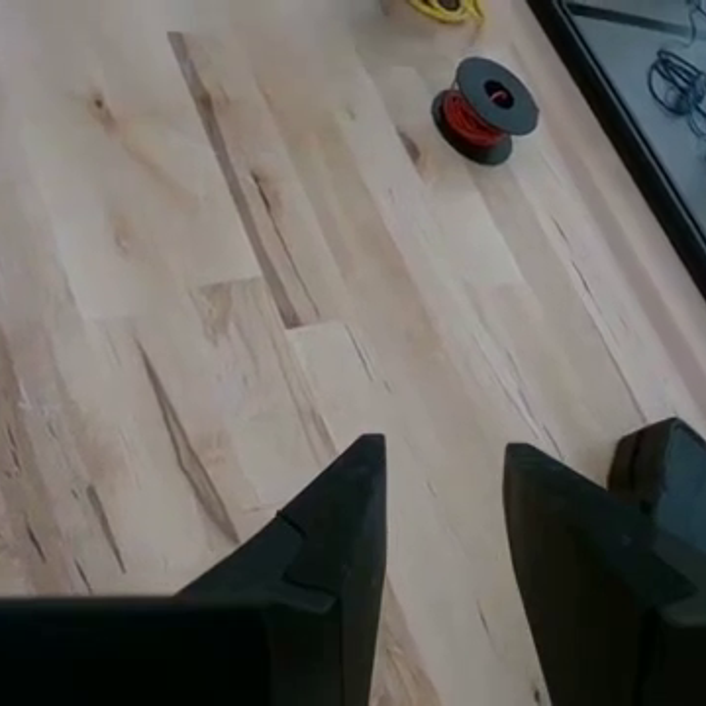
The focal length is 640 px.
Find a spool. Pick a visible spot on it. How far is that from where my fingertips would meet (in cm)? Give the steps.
Where the fingertips would meet: pixel (451, 466), depth ≈ 10.9 cm
Spool: pixel (485, 108), depth ≈ 42.0 cm
Forward = object depth - fingertip depth = 42.0 - 10.9 = 31.1 cm
Right of the fingertips ≈ 5.3 cm
Down from the fingertips ≈ -18.3 cm
Straight-line distance = sqrt(forward^2 + right^2 + down^2) = sqrt(31.1^2 + 5.3^2 + (-18.3)^2) = 36.5 cm
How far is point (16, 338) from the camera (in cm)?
25.7
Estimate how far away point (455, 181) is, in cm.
42.6
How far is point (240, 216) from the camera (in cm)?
33.4
